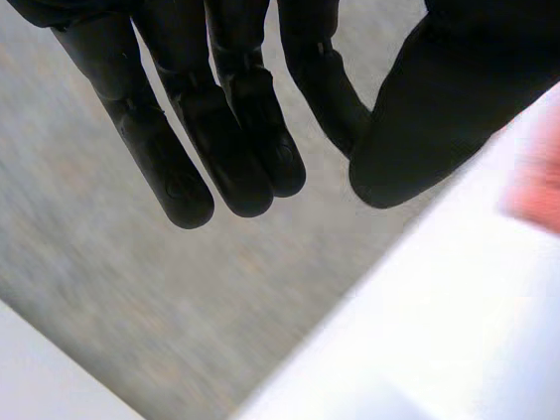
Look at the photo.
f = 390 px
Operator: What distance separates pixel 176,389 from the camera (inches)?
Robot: ~22.1 in.
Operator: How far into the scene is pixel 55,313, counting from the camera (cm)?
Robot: ~52.7 cm.
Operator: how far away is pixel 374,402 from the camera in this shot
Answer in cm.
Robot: ~38.1 cm.
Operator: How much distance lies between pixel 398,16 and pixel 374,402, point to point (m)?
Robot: ~0.566 m.
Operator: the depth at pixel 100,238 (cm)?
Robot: ~53.7 cm.
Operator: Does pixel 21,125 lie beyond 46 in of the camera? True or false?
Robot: False.
